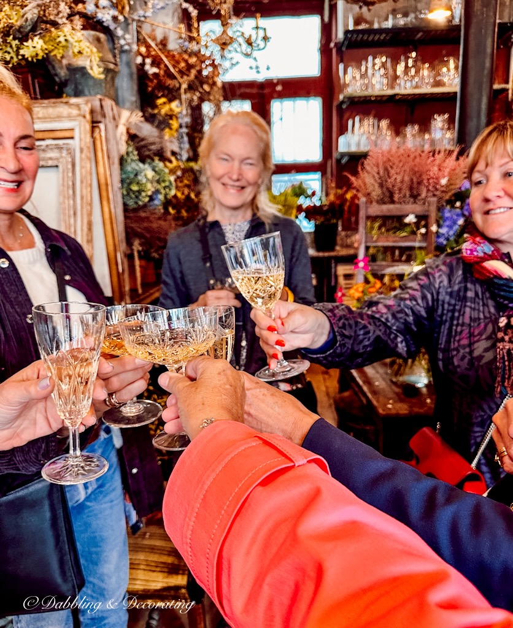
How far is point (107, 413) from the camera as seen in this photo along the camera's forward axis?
1323 millimetres

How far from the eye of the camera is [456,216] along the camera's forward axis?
2.46 meters

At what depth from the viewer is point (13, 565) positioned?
3.86 feet

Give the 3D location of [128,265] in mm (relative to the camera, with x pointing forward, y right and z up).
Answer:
(3500, -899, 343)

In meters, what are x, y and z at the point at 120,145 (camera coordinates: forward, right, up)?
(2.90, -0.79, 0.98)

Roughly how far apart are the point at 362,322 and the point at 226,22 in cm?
234

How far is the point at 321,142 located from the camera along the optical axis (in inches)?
293

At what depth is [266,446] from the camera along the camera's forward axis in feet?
1.74

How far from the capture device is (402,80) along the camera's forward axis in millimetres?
6105

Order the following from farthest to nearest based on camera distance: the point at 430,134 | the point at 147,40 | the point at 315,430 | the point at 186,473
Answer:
the point at 430,134
the point at 147,40
the point at 315,430
the point at 186,473

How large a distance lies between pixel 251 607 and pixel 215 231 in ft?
6.62

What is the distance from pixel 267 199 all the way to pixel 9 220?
1.29 m

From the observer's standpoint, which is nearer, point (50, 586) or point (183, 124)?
point (50, 586)

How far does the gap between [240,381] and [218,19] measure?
749cm

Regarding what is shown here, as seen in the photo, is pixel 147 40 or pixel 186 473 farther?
pixel 147 40

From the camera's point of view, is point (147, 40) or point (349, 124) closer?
point (147, 40)

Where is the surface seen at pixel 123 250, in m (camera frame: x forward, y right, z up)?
(2.91, -0.77, 0.37)

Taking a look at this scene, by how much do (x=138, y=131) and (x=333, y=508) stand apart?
11.2 feet

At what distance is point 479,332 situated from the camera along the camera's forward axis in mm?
1484

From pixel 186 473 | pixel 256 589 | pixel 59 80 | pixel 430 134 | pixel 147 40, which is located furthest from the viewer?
pixel 430 134

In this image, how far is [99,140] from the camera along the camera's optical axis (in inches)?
103

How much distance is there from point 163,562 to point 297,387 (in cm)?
66

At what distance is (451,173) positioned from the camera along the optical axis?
105 inches
